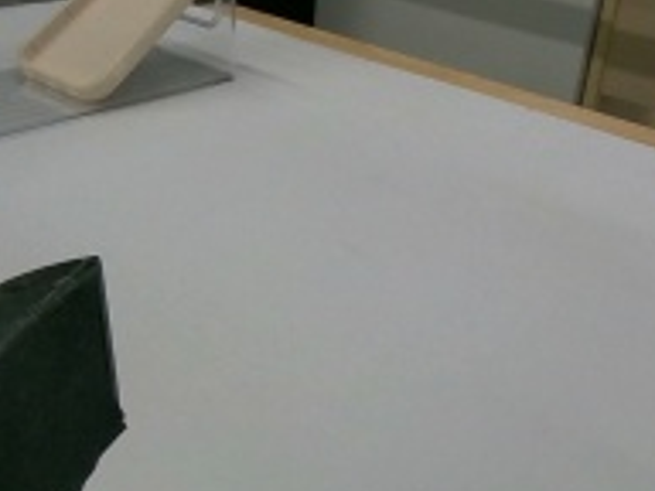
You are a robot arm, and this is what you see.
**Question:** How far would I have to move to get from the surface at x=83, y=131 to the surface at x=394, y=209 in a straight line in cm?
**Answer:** 18

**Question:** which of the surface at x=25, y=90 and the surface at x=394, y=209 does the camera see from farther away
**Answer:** surface at x=25, y=90

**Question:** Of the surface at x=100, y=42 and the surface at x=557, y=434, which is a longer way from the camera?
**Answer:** surface at x=100, y=42

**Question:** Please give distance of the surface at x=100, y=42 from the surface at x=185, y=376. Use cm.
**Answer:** 24

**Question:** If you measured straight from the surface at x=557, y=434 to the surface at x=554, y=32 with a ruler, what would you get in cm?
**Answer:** 143

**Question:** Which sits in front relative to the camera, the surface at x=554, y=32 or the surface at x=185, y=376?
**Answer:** surface at x=185, y=376

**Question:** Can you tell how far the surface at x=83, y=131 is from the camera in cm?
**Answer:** 40

